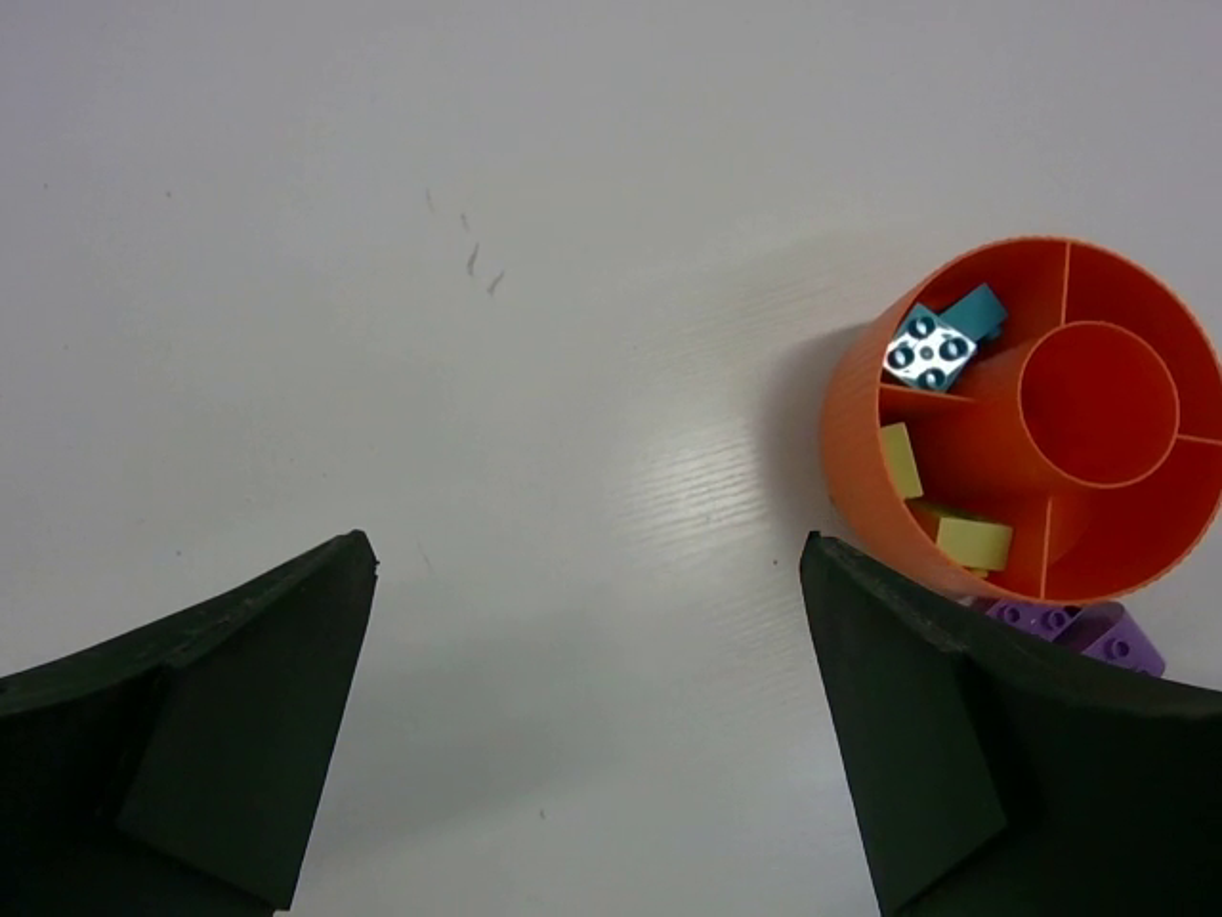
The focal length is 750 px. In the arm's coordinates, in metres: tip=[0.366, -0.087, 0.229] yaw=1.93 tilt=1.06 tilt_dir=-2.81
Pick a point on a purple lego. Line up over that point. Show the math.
Purple lego: at (1104, 635)
Going straight down, the gripper lands at: (581, 580)
Offset right in the picture ≈ 0.241 m
Offset up in the picture ≈ -0.027 m
Picture right, in the arm's axes = (cos(yaw), sin(yaw)) = (cos(1.93), sin(1.93)) = (-0.352, 0.936)
Picture up, in the arm's axes = (-sin(yaw), cos(yaw)) = (-0.936, -0.352)
Move = offset right · picture right + offset up · picture up = 0.241 · (-0.352, 0.936) + (-0.027) · (-0.936, -0.352) = (-0.060, 0.235) m
Goal = tip + move = (0.366, -0.087) + (-0.060, 0.235) = (0.306, 0.148) m
Distance to move = √((-0.060)² + 0.235²) = 0.243 m
Already lined up (within 0.02 m)? 0.243 ≥ 0.02, so no
